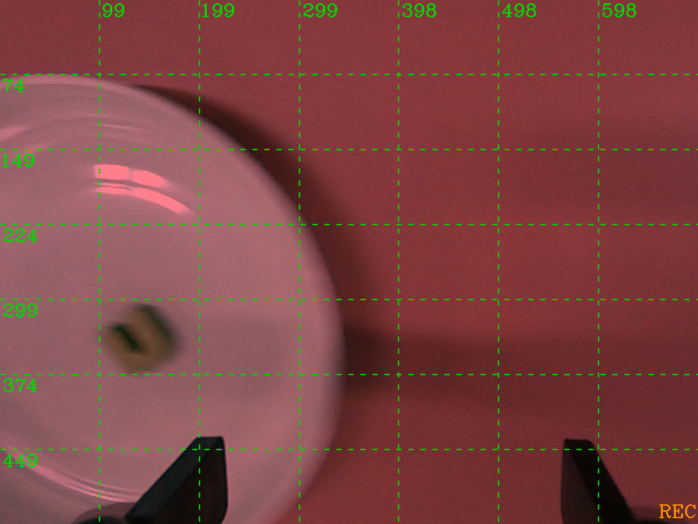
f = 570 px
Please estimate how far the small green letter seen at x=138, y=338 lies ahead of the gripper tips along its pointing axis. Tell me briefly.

6.8 cm ahead.

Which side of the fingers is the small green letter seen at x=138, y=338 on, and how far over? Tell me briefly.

Roughly 10.8 cm left.

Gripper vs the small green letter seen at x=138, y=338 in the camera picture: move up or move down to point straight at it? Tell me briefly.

Should be up.

